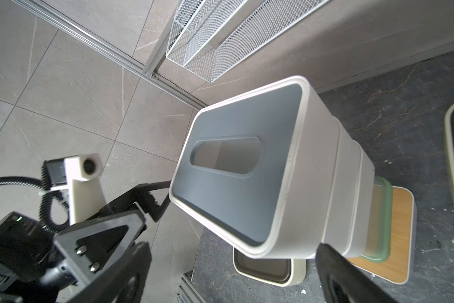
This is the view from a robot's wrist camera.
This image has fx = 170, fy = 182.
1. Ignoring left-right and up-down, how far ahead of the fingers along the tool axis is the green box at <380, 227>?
12.8 centimetres
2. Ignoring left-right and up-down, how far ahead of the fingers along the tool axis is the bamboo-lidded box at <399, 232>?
11.7 centimetres
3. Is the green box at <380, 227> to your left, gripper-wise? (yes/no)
No
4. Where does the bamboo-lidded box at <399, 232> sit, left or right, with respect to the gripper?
Right
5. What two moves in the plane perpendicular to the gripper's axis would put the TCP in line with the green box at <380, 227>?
22.3 centimetres to the right / 12.6 centimetres down
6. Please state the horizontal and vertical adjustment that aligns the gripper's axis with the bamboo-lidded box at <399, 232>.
24.2 centimetres to the right / 12.3 centimetres down
